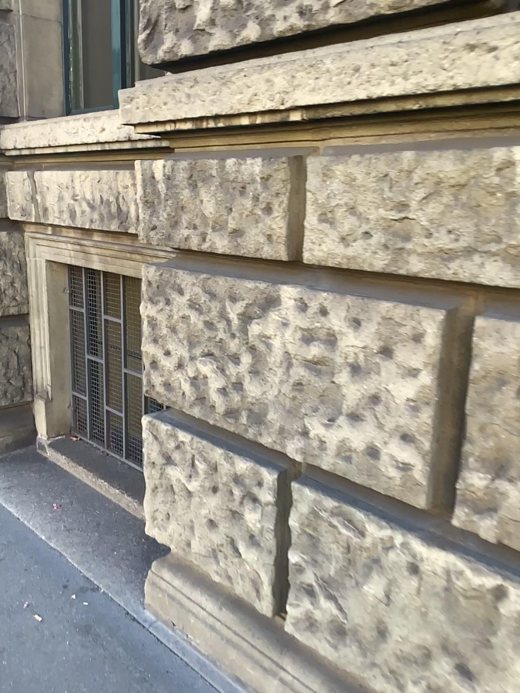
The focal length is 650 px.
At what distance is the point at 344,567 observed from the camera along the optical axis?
5.27 feet

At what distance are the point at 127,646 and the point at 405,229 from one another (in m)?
1.64

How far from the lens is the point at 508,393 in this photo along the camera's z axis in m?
1.22

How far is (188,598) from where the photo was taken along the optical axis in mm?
2169

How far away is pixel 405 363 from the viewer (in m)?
1.39

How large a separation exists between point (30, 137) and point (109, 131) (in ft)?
2.07

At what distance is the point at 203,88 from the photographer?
5.56 feet

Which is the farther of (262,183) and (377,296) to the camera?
(262,183)

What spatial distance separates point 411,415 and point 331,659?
750mm

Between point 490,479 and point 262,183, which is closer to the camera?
point 490,479

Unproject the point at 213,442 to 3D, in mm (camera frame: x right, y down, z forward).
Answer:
(-142, 290, 1955)

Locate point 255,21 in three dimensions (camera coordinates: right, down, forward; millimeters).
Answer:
(-10, -782, 1570)

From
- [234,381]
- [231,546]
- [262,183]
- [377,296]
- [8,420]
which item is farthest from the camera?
[8,420]

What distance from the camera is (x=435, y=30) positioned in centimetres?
122

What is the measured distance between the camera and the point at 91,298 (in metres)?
3.37

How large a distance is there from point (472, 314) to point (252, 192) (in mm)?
654

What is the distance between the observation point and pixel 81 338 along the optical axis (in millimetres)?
3472

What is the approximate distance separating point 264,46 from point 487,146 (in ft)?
2.20

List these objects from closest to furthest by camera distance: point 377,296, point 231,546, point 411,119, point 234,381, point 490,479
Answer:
point 490,479 → point 411,119 → point 377,296 → point 234,381 → point 231,546

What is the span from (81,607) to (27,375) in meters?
1.64

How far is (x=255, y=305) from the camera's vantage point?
67.1 inches

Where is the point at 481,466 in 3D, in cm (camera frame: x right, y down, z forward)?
(44, 24, 129)
